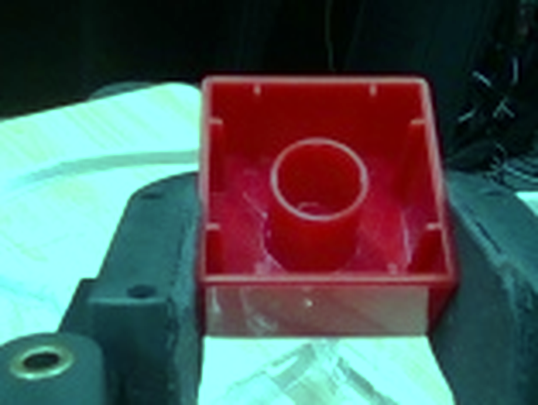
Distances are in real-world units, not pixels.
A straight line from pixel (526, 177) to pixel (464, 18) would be 0.61 meters long.
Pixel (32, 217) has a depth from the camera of 0.51 meters.
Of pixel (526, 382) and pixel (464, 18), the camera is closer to pixel (526, 382).
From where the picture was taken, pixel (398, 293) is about 0.09 meters away.
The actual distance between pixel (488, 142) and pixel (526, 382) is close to 1.97 meters.
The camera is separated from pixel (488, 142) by 1.96 meters.
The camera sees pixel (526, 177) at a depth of 2.02 meters.
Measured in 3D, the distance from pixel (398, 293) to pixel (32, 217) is 0.46 meters.
